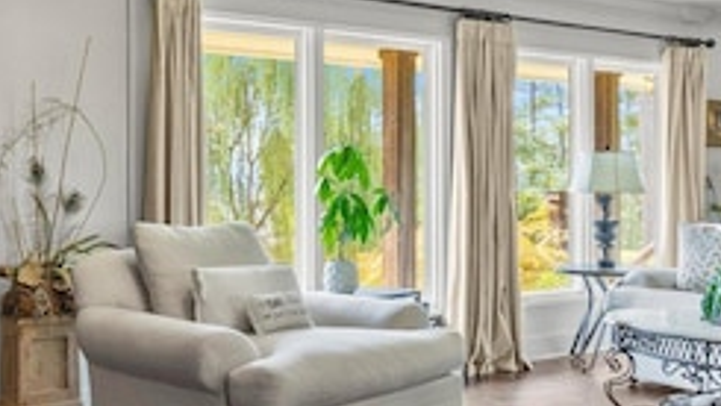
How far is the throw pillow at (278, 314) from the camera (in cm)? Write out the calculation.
Edges: (246, 314), (309, 314)
True span ~ 26.1 cm
Span in pixels = 309 - 246 = 63 px
Focal length ~ 950 px
Depth = focal length * true span / span in pixels = 950 * 26.1 / 63 = 393.6 cm
